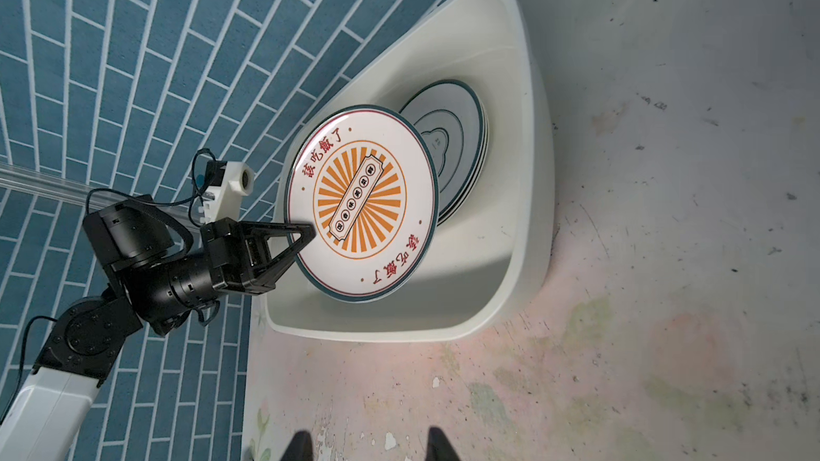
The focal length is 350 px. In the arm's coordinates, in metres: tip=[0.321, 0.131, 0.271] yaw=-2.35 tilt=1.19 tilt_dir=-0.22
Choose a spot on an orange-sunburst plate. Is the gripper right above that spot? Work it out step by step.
Orange-sunburst plate: at (362, 204)
Where the gripper would land: (665, 425)
Gap right in the picture ≈ -0.161 m
Gap up in the picture ≈ 0.191 m
Picture right, in the arm's axes = (cos(yaw), sin(yaw)) = (cos(-2.35), sin(-2.35)) = (-0.703, -0.711)
Picture up, in the arm's axes = (-sin(yaw), cos(yaw)) = (0.711, -0.703)
Move = gap right · picture right + gap up · picture up = -0.161 · (-0.703, -0.711) + 0.191 · (0.711, -0.703) = (0.249, -0.020) m
Target = tip + move = (0.321, 0.131) + (0.249, -0.020) = (0.570, 0.111) m
Distance to move = √(0.249² + (-0.020)²) = 0.250 m
Lined up (within 0.02 m)? 0.250 ≥ 0.02, so no
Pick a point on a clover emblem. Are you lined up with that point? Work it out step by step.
Clover emblem: at (439, 145)
Where the gripper would land: (665, 425)
Gap right in the picture ≈ -0.133 m
Gap up in the picture ≈ 0.291 m
Picture right, in the arm's axes = (cos(yaw), sin(yaw)) = (cos(-2.35), sin(-2.35)) = (-0.703, -0.711)
Picture up, in the arm's axes = (-sin(yaw), cos(yaw)) = (0.711, -0.703)
Move = gap right · picture right + gap up · picture up = -0.133 · (-0.703, -0.711) + 0.291 · (0.711, -0.703) = (0.300, -0.110) m
Target = tip + move = (0.321, 0.131) + (0.300, -0.110) = (0.621, 0.021) m
Distance to move = √(0.300² + (-0.110)²) = 0.320 m
Lined up (within 0.02 m)? 0.320 ≥ 0.02, so no
